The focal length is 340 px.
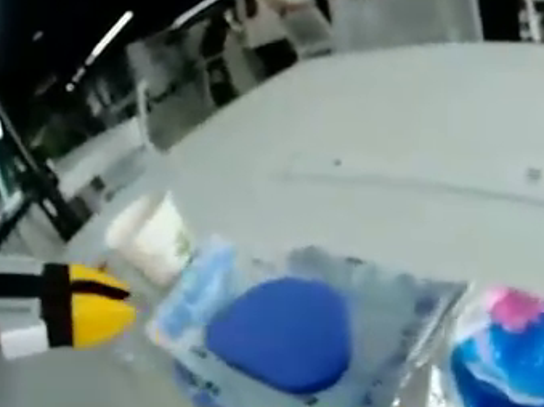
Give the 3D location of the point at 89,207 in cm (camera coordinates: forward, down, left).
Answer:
(174.8, -2.3, 105.3)

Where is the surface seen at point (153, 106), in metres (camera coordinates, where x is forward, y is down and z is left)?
(4.250, -1.324, 1.619)

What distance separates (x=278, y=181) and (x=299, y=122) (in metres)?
0.175

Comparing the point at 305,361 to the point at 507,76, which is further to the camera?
the point at 507,76

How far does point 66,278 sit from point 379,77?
57.7 cm

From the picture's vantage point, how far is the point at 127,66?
4.068 meters

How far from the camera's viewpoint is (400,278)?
185 mm

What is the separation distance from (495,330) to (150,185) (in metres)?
0.587

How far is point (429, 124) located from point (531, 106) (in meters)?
0.137

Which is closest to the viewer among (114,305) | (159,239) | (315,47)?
(114,305)

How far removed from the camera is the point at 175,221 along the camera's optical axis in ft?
0.881

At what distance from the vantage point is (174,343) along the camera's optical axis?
231 mm

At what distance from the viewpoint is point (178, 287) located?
0.253 m

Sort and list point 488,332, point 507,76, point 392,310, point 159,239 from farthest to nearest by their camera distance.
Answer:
point 507,76, point 159,239, point 392,310, point 488,332

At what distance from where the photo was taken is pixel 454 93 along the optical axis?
40.7 centimetres

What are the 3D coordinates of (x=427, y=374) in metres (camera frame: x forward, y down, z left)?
(0.119, 0.071, -0.064)

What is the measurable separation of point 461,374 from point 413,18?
3.091 feet

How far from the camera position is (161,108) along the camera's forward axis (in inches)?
168.45

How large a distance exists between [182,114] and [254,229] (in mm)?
4363

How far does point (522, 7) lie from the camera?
1729 mm

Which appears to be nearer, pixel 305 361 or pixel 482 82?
pixel 305 361

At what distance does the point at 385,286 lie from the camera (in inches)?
7.31

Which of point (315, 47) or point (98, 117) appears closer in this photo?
point (315, 47)
